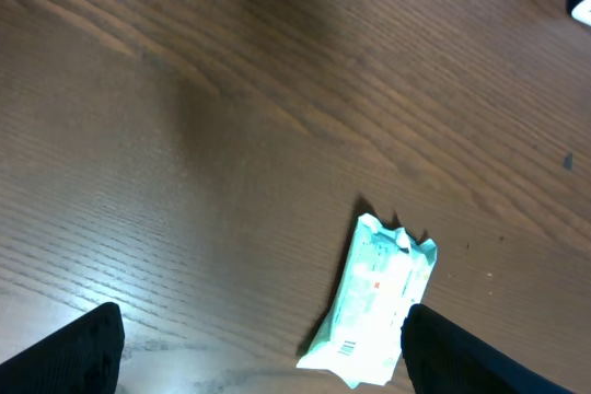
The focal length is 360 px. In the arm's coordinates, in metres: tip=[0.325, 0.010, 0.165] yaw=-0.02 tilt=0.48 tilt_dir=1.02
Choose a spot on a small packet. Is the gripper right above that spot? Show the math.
Small packet: at (356, 346)
Where the gripper would land: (198, 231)
Gap right in the picture ~ 0.119 m
Gap up in the picture ~ -0.090 m
Picture right, in the arm's axes = (cos(yaw), sin(yaw)) = (cos(-0.02), sin(-0.02)) = (1.000, -0.020)
Picture up, in the arm's axes = (-sin(yaw), cos(yaw)) = (0.020, 1.000)
Move = gap right * picture right + gap up * picture up = 0.119 * (1.000, -0.020) + (-0.090) * (0.020, 1.000) = (0.117, -0.092) m
Goal = tip + move = (0.325, 0.010) + (0.117, -0.092) = (0.442, -0.082) m
Distance to move = sqrt(0.117**2 + (-0.092)**2) = 0.149 m
Lined up (within 0.02 m)? 0.149 >= 0.02, so no
